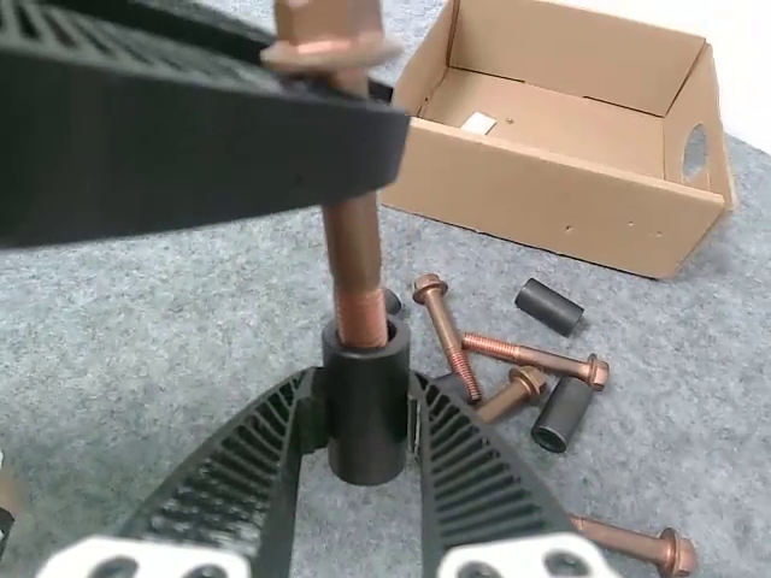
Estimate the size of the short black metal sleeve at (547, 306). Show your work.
Real size ≈ 3.5 cm
Edges: (520, 290), (577, 324)
Size in the image = sqrt((577 - 520)^2 + (324 - 290)^2) = 66 px
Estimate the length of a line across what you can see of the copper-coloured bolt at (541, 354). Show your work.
Real size ≈ 7.4 cm
Edges: (467, 332), (609, 376)
Size in the image = sqrt((609 - 467)^2 + (376 - 332)^2) = 149 px
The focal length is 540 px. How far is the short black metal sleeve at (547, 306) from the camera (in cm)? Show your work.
Distance from the camera = focal length * real size / size in the image = 540 * 3.5 / 66 = 28.6 cm
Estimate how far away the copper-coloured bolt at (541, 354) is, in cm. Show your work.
Distance from the camera = focal length * real size / size in the image = 540 * 7.4 / 149 = 26.8 cm
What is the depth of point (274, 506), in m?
0.090
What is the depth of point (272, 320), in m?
0.292
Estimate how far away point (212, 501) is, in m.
0.086
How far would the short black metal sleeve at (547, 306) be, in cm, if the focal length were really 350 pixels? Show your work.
Distance from the camera = focal length * real size / size in the image = 350 * 3.5 / 66 = 18.6 cm
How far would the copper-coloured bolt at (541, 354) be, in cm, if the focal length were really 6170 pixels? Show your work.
Distance from the camera = focal length * real size / size in the image = 6170 * 7.4 / 149 = 306.4 cm
